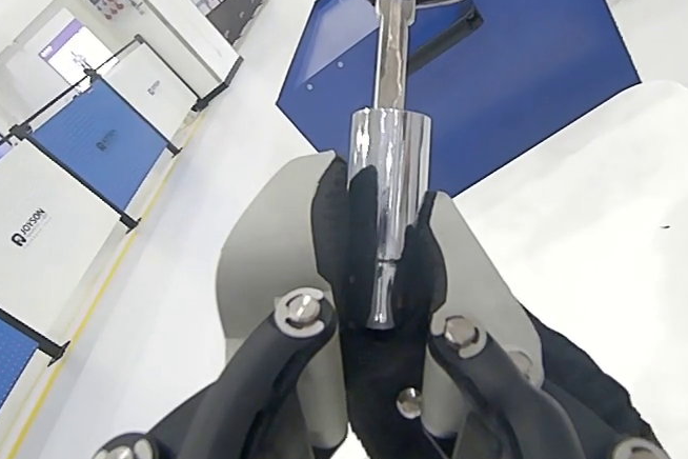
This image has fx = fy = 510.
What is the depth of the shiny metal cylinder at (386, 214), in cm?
12.1
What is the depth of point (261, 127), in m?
4.05
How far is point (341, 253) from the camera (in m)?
0.11
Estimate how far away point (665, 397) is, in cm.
32.9
